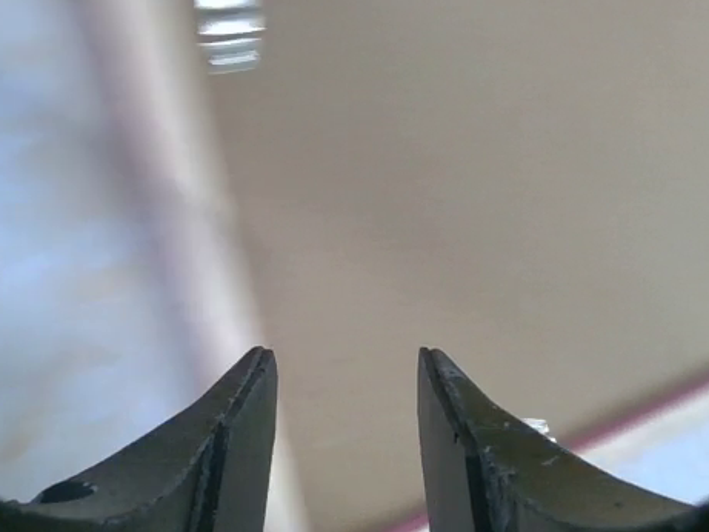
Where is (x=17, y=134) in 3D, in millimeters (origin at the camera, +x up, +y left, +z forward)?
(36, 92, 180)

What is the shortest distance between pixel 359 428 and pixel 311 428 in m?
0.020

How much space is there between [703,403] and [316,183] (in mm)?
237

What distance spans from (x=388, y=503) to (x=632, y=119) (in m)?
0.182

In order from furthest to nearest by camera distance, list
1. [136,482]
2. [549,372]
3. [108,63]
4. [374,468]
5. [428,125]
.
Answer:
[549,372], [374,468], [428,125], [108,63], [136,482]

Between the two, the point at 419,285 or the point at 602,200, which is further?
the point at 602,200

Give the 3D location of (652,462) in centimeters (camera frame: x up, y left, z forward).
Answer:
(-9.7, -14.7, 32.7)

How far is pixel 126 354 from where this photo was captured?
20.7cm

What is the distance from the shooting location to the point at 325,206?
22.2 cm

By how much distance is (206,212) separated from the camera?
0.677 ft

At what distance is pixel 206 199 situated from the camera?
0.205m

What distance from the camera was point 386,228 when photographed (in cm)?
23.3

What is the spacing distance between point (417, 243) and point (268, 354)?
4.19 inches

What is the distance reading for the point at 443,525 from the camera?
110 mm

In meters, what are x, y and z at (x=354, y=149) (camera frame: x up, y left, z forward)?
(0.038, 0.000, 0.221)

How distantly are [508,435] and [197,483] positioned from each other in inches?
1.74

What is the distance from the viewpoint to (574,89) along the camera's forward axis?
0.251 m

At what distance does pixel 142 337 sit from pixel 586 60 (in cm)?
18.8

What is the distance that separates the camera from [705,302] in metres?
0.310

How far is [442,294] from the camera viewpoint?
0.250m

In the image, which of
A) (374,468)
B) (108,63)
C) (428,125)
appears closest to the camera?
(108,63)

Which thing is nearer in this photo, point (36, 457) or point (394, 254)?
point (36, 457)

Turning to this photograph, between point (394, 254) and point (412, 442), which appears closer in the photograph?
point (394, 254)
